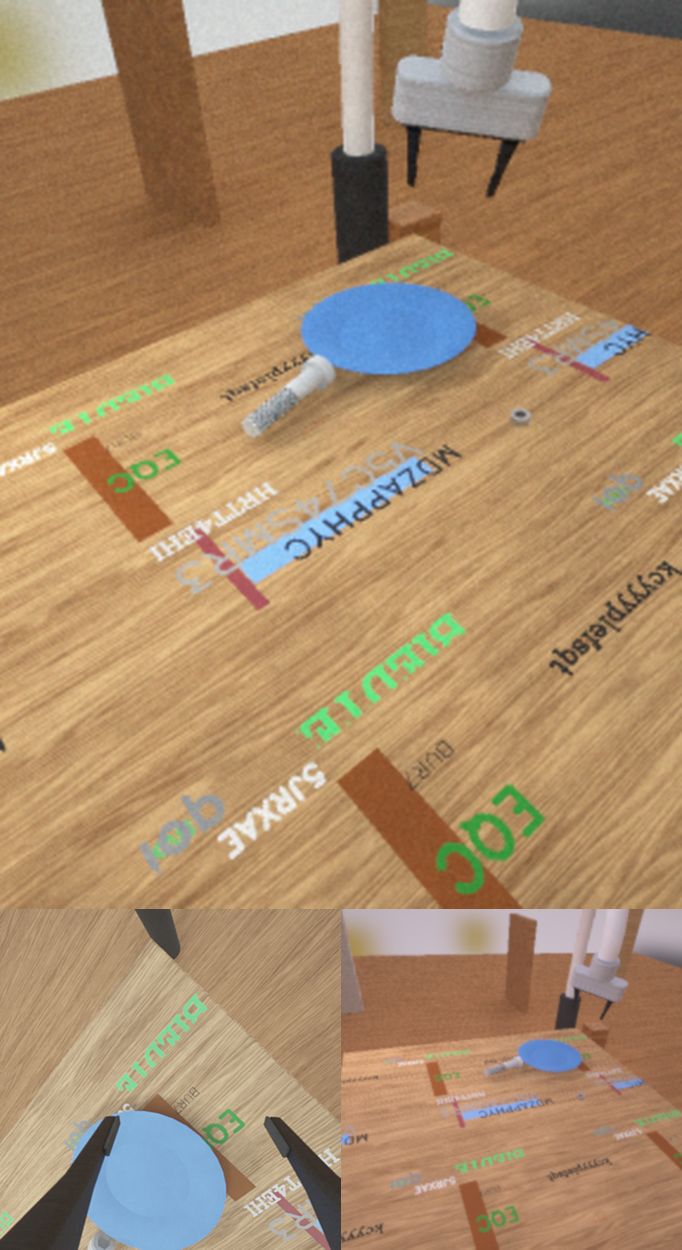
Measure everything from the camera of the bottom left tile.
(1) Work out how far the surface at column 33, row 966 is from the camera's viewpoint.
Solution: around 94.6 centimetres
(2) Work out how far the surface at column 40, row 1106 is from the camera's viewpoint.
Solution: around 25.0 centimetres
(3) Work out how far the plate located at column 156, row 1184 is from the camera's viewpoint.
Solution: around 24.1 centimetres
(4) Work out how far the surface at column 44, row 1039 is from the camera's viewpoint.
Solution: around 101.3 centimetres
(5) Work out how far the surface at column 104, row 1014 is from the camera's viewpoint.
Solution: around 21.4 centimetres
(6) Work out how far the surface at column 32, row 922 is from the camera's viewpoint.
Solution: around 90.6 centimetres
